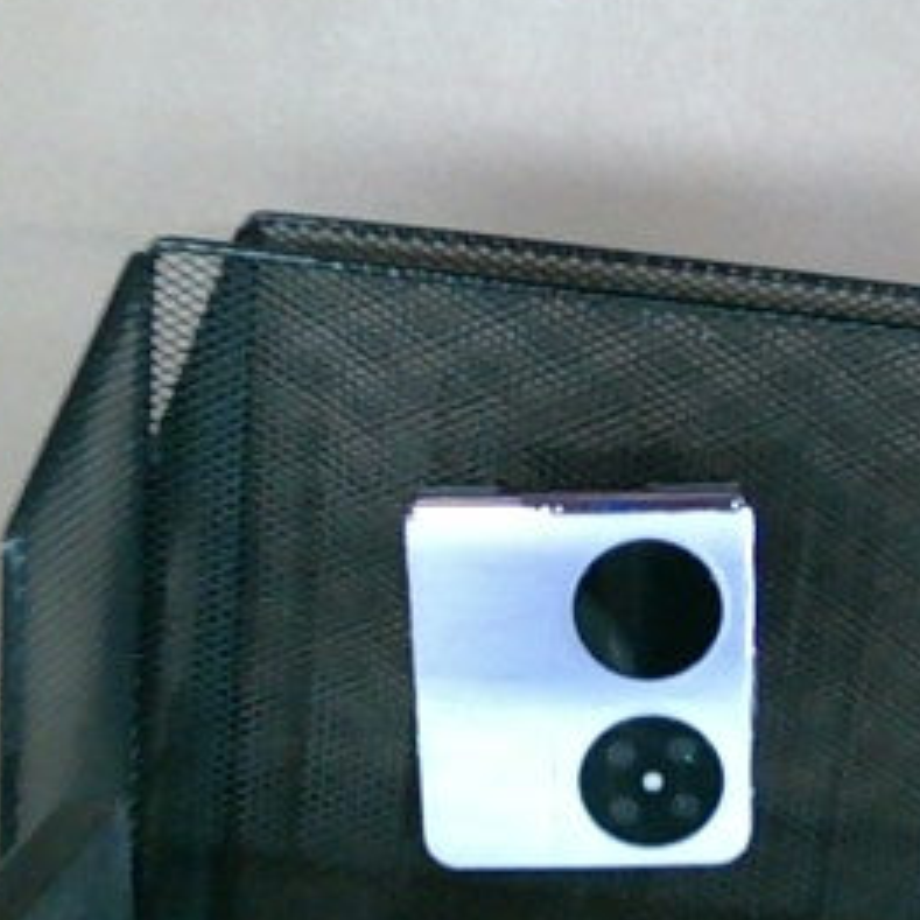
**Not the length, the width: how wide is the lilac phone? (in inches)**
2.9

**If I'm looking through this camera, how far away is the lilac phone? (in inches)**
11.6

